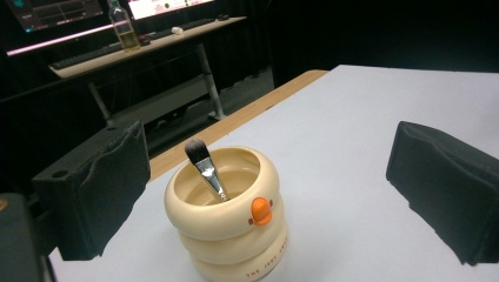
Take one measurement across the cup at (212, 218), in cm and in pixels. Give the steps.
Physical size ≈ 9.4 cm
Opposite edges: (174, 226), (283, 206)
Size in the image = √((283 - 174)² + (226 - 206)²) = 111 px
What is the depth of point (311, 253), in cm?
24.4
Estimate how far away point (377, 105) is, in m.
0.464
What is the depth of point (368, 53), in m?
1.005
